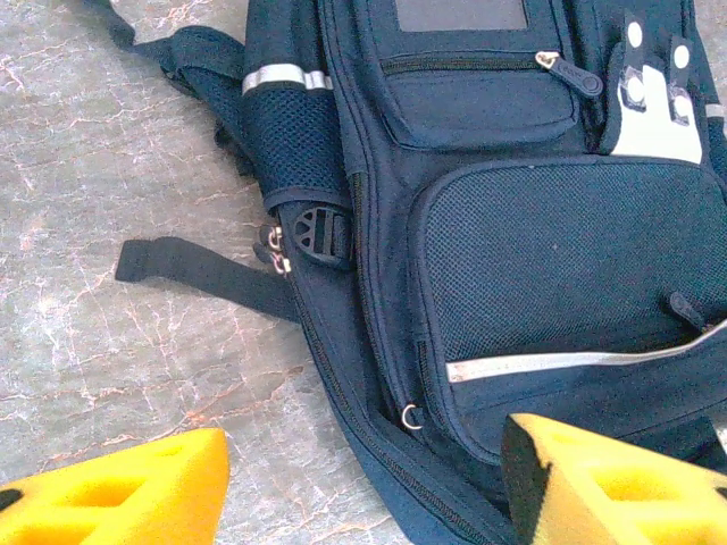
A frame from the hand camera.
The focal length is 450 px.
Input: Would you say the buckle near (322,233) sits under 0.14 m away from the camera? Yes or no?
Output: No
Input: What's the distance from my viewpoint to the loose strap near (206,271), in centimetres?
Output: 28.1 cm
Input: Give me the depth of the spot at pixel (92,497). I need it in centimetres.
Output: 7.0 cm
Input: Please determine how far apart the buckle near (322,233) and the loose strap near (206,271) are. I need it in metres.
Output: 0.094 m
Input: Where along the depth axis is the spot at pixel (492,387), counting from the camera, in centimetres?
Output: 22.0 cm
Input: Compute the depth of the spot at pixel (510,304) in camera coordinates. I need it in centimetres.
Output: 22.9 cm
